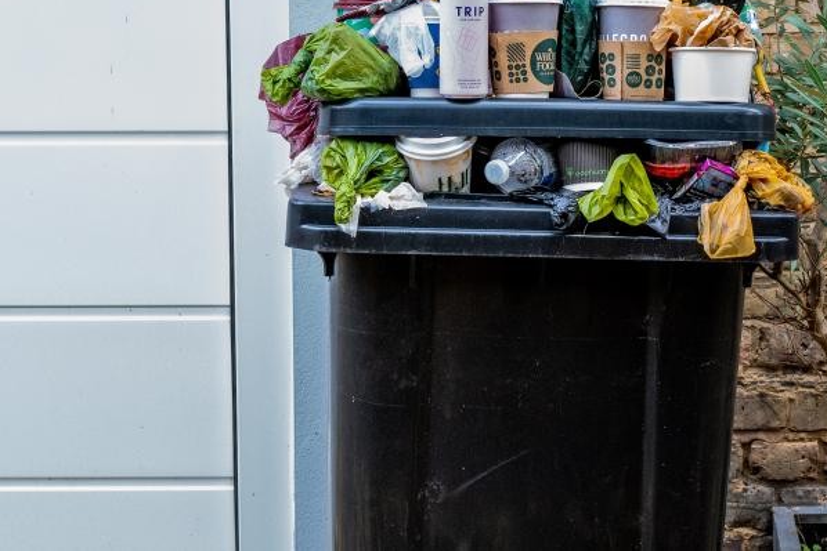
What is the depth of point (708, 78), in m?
3.36
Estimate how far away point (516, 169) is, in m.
3.35
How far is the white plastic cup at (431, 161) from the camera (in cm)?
335.6
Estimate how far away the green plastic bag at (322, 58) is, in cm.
337.2
